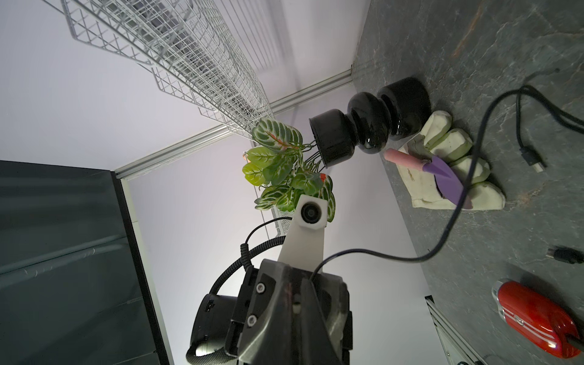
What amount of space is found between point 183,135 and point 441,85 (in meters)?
0.755

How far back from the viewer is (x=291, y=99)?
72.0 centimetres

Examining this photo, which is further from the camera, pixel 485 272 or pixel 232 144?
pixel 232 144

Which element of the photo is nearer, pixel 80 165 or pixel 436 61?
pixel 436 61

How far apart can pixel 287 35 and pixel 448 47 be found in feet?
1.089

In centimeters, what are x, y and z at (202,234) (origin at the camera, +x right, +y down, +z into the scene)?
(-35.0, 20.5, 78.7)

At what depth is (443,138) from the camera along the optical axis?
0.296 m

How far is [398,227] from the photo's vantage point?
2.126 feet

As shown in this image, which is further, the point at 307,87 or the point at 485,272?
the point at 307,87

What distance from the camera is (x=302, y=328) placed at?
0.226 ft

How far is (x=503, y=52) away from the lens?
19.0cm

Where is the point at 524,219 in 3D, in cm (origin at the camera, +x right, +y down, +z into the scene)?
(25.4, 4.4, 22.5)

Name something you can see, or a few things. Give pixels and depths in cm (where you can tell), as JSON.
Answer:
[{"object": "thin black cable", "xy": [363, 252]}, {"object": "loose USB plug", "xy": [534, 162], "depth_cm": 19.4}, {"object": "glove", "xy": [442, 145], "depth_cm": 30.2}, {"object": "shaver lead", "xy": [573, 343]}, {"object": "purple trowel", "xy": [442, 172], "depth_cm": 32.2}]

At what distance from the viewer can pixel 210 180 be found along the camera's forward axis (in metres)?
0.787

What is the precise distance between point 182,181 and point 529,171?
2.978ft

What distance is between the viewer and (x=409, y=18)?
300 mm

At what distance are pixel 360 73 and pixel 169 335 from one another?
1.104m

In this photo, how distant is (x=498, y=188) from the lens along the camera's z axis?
24.0 cm
